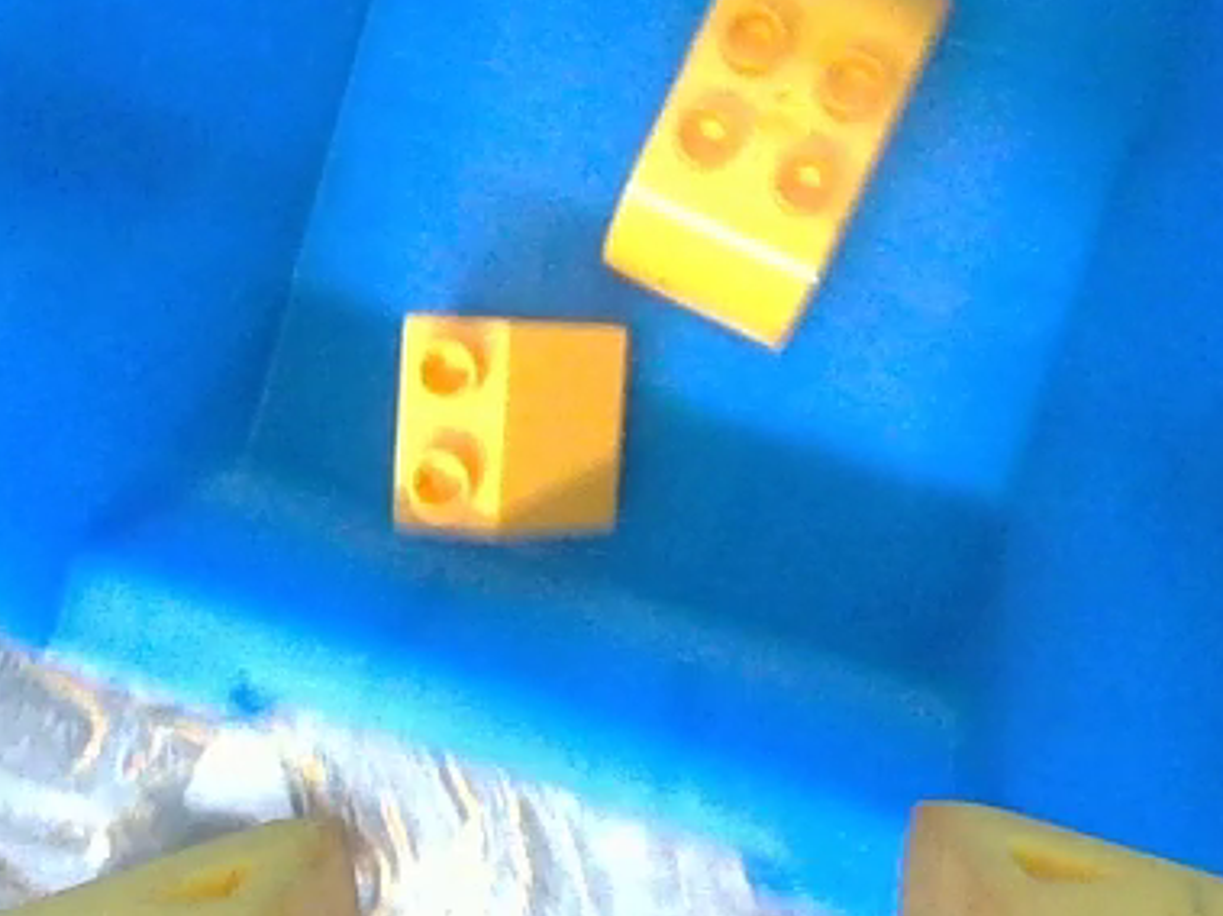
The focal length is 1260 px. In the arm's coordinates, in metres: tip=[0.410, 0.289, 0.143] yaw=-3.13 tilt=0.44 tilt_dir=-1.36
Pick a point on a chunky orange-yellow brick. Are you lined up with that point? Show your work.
Chunky orange-yellow brick: at (818, 37)
Going straight down, the gripper lands at: (692, 600)
Error right in the picture ≈ 0.021 m
Error up in the picture ≈ 0.087 m
Picture right, in the arm's axes = (cos(yaw), sin(yaw)) = (cos(-3.13), sin(-3.13)) = (-1.000, -0.012)
Picture up, in the arm's axes = (-sin(yaw), cos(yaw)) = (0.012, -1.000)
Move = error right × picture right + error up × picture up = 0.021 × (-1.000, -0.012) + 0.087 × (0.012, -1.000) = (-0.020, -0.087) m
New position = tip + move = (0.410, 0.289) + (-0.020, -0.087) = (0.390, 0.202) m
Length of the move = √((-0.020)² + (-0.087)²) = 0.089 m
Lined up (within 0.02 m)? 0.089 ≥ 0.02, so no
